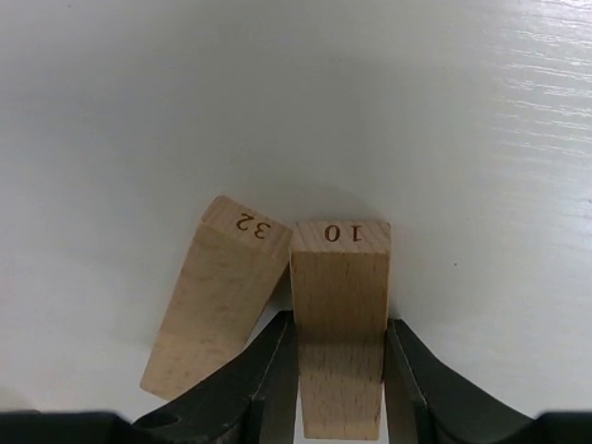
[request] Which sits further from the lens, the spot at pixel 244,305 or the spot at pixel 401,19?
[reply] spot at pixel 244,305
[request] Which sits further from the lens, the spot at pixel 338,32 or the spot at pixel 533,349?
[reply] spot at pixel 533,349
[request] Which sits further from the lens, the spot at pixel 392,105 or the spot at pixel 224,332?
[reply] spot at pixel 224,332
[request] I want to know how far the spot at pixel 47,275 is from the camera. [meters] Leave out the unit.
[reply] 0.170
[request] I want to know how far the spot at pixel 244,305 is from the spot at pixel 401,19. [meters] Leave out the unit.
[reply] 0.081
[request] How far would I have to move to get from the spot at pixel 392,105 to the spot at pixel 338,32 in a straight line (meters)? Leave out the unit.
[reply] 0.020
